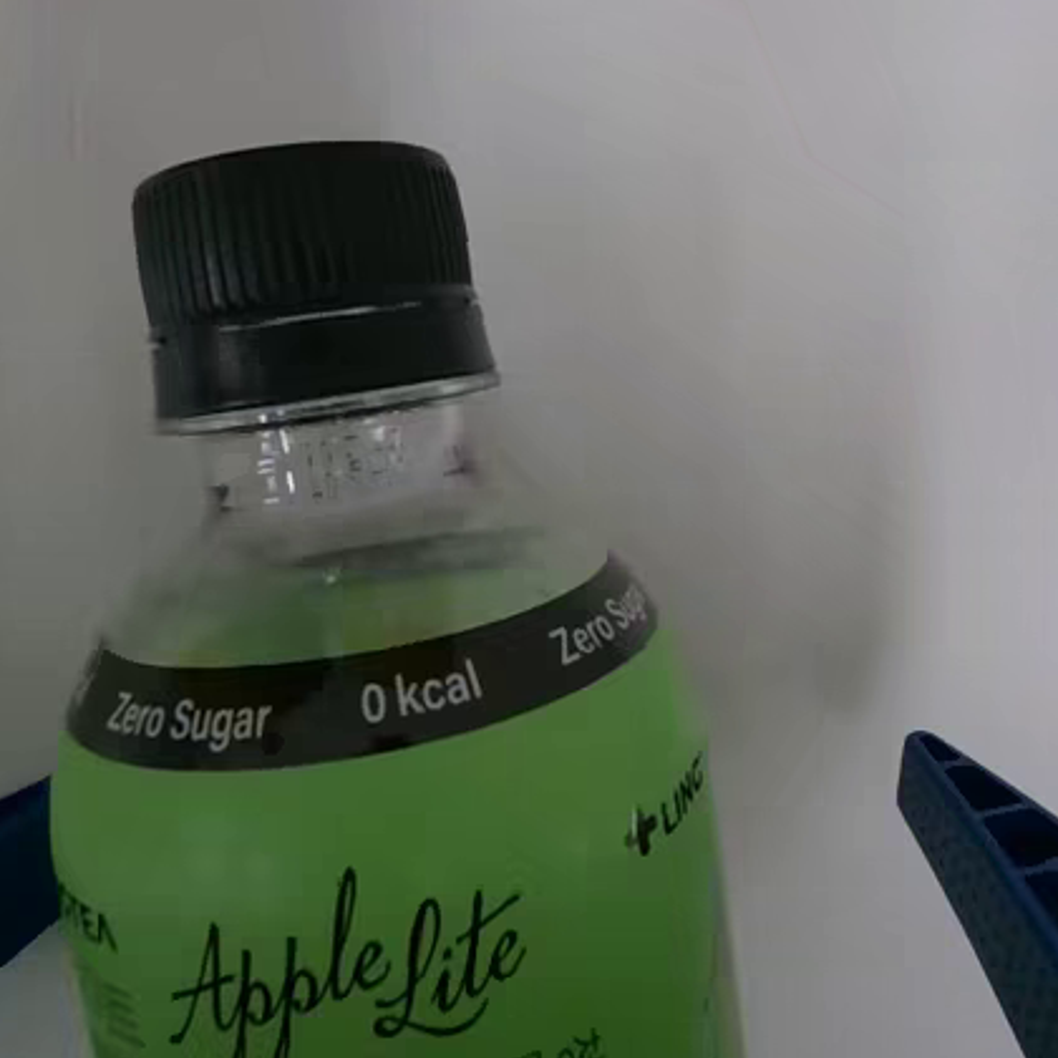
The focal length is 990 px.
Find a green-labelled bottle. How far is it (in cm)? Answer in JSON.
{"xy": [404, 938], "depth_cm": 7.0}
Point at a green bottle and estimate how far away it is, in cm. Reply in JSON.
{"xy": [394, 885], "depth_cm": 7.0}
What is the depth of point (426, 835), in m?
0.071
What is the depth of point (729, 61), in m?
0.141
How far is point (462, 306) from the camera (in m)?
0.090
